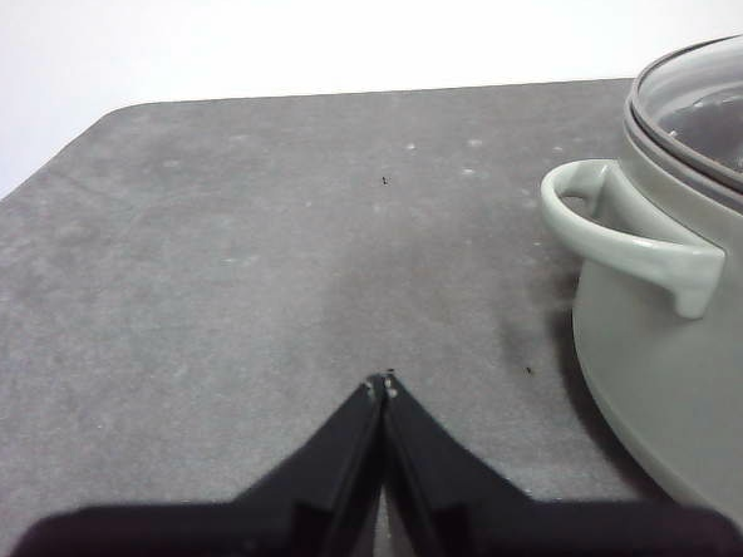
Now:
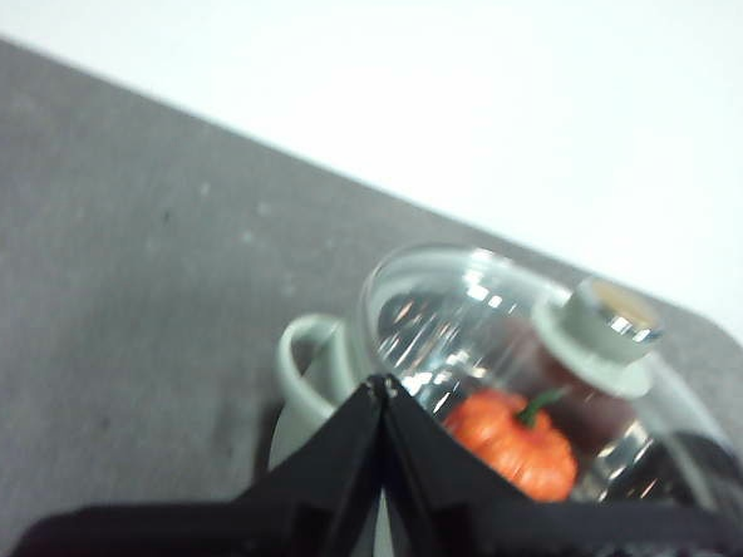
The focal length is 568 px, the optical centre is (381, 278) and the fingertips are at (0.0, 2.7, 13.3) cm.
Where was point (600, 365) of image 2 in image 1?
out of view
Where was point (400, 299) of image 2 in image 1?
[690, 114]
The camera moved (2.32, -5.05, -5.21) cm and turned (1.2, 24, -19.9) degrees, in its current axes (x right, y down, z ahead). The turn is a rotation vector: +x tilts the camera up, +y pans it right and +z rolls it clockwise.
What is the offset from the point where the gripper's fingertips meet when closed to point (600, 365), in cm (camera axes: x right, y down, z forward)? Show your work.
Match in image 1: out of view, so can't triangulate
Depth ~ 27.2 cm
Right of the camera = (x - centre x) * depth / focal length = (600 - 381) * 27.2 / 568 = 10.5 cm
Down from the camera = (y - centre y) * depth / focal length = (365 - 278) * 27.2 / 568 = 4.2 cm
From the fingertips = (right, down, depth) - fingertips = (10.5, 4.2, 27.2) - (0.0, 2.7, 13.3) = (10.5, 1.5, 13.9) cm
Between the fingers? no
